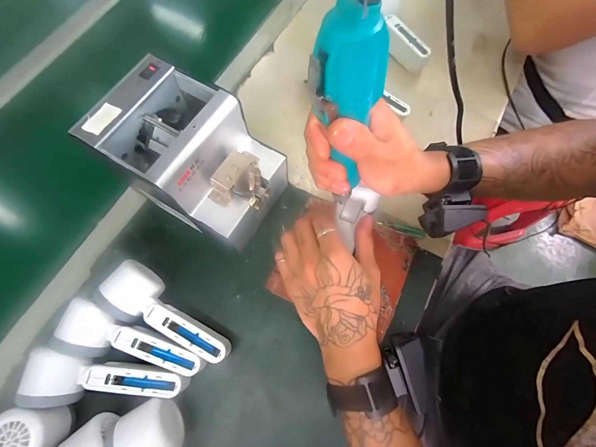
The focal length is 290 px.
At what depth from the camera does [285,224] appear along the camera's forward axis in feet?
1.30

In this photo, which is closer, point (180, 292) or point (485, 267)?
point (180, 292)

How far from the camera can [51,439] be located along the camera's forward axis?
28.8 cm

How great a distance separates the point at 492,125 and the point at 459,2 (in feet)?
0.93

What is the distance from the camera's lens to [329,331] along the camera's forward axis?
27.9cm

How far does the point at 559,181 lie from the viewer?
29.5cm

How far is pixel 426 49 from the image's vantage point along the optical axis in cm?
44.4

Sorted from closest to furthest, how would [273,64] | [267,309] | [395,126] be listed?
[395,126], [267,309], [273,64]

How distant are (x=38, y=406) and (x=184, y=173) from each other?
0.27m

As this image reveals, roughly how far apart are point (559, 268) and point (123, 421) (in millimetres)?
1392

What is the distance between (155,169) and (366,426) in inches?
11.92

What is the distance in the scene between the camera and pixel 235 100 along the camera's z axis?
29.9cm

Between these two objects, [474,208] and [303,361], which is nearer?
[474,208]

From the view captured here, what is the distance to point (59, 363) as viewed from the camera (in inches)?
11.92

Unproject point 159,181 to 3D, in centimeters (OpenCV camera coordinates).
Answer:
(-12.8, -3.8, 26.4)

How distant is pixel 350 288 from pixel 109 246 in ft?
1.07

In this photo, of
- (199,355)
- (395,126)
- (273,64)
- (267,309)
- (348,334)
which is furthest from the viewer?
(273,64)

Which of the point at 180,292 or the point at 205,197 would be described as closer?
the point at 205,197

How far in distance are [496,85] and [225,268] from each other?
20.12 inches

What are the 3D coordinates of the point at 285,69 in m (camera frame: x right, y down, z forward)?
(-0.021, -0.263, 0.488)

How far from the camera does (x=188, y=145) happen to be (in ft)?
0.91

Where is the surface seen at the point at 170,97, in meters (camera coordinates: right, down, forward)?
(-0.145, -0.143, 0.326)

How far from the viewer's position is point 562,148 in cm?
29.1
